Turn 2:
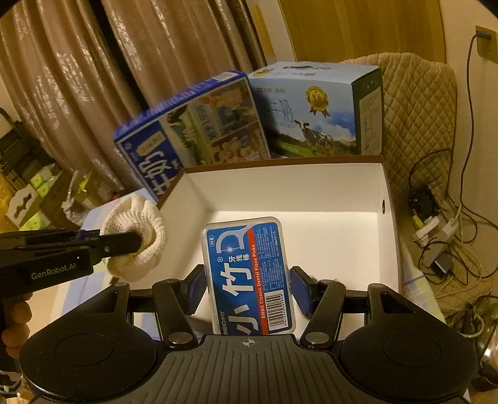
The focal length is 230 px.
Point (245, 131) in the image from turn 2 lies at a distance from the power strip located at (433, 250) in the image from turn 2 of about 0.588 m.
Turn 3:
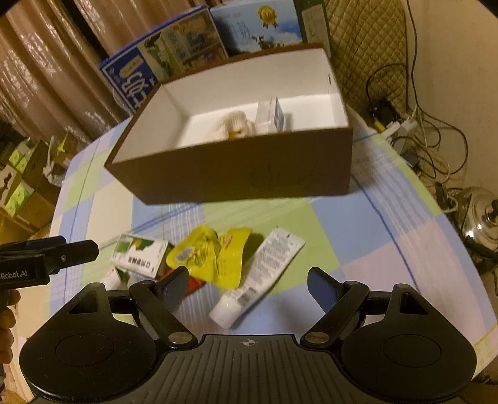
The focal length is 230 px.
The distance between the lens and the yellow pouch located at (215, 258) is 0.270 m.
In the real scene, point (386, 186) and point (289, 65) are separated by 0.273 m, point to point.
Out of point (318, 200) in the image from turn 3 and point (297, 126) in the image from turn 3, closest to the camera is point (318, 200) in the image from turn 3.
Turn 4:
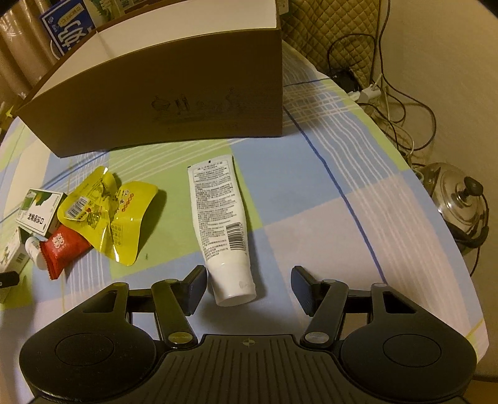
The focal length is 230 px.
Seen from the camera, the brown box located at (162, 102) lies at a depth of 0.188 m.
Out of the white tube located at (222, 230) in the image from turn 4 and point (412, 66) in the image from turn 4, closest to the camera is the white tube located at (222, 230) in the image from turn 4.
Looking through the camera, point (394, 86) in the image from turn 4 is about 0.589 m away.
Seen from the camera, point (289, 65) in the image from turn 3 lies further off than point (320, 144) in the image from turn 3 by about 0.141 m.
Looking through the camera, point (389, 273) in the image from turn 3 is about 0.224 m away.
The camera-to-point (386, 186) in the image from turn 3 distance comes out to 0.279 m.
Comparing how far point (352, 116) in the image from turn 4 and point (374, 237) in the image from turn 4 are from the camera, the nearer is point (374, 237) in the image from turn 4.
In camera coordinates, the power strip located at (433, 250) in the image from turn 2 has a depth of 0.491 m.
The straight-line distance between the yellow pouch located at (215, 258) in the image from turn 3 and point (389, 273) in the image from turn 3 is 0.204 m.
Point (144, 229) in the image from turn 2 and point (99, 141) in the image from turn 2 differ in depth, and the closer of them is point (144, 229) in the image from turn 2.
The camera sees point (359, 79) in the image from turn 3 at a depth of 0.616 m.
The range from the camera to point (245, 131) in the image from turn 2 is 0.464 m.
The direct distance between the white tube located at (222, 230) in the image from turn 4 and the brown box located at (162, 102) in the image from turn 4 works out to 0.132 m.
